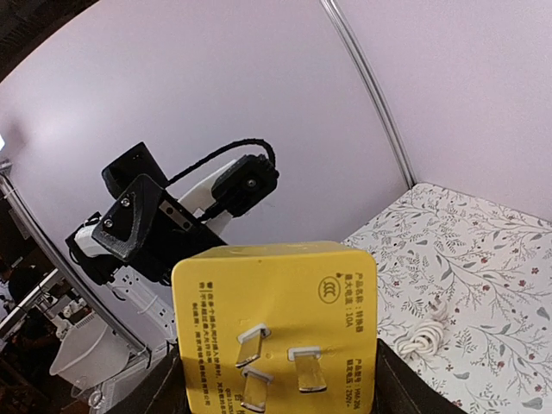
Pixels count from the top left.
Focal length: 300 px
| pixel (267, 81) depth from viewpoint | 0.722 meters. |
| farther one between pixel (241, 19) and pixel (115, 247) | Pixel (241, 19). |
| depth difference (pixel (448, 15) farther than pixel (241, 196)) | 0.174 meters. |
| pixel (241, 19) distance from pixel (115, 247) | 0.708 meters. |
